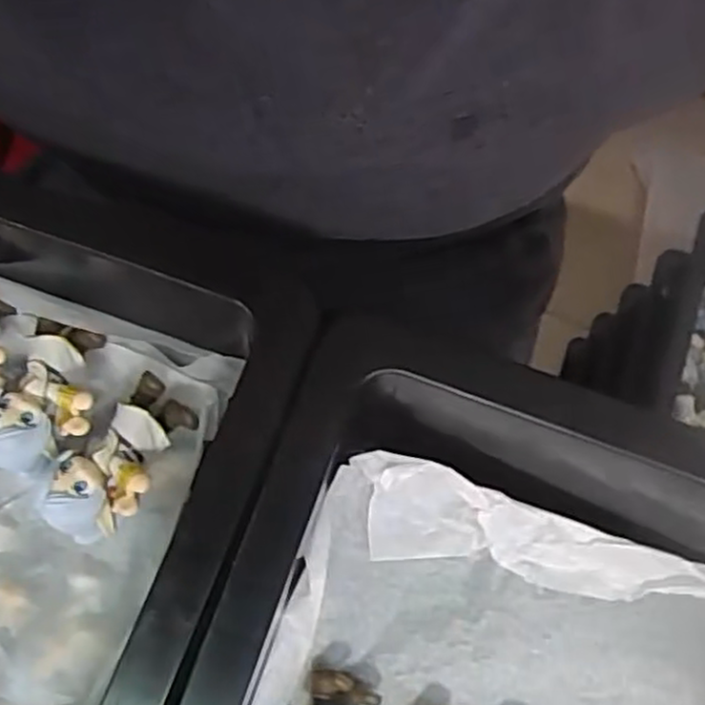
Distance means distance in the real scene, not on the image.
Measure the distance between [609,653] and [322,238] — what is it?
0.188 meters

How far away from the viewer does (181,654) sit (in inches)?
7.80

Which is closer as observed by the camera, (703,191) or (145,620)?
(145,620)

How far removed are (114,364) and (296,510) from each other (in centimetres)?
11.2

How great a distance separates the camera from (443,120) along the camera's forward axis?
22.9 cm

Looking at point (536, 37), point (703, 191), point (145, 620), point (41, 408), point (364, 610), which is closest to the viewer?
point (145, 620)

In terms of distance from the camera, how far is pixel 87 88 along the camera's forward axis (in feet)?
0.794

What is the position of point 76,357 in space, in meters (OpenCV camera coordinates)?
(-0.103, 0.002, 0.274)

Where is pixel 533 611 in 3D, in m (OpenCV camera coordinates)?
(0.066, 0.097, 0.282)

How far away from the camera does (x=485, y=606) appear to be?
0.927ft

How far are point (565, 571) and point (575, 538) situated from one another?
0.046 feet

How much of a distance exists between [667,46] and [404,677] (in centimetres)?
22.4

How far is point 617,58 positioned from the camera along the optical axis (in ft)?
0.779

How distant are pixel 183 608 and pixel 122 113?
0.156 m

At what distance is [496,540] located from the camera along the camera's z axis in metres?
0.275

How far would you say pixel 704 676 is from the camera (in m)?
0.284

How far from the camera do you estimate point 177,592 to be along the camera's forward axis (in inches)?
8.09

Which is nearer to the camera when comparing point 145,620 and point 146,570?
point 145,620

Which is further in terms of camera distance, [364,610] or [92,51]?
[364,610]

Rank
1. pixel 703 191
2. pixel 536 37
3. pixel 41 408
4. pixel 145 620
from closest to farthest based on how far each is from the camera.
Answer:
pixel 145 620
pixel 536 37
pixel 41 408
pixel 703 191

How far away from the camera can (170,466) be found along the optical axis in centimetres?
27.2

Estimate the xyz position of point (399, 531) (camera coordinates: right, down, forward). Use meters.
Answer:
(0.017, 0.067, 0.280)

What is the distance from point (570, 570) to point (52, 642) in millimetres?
188
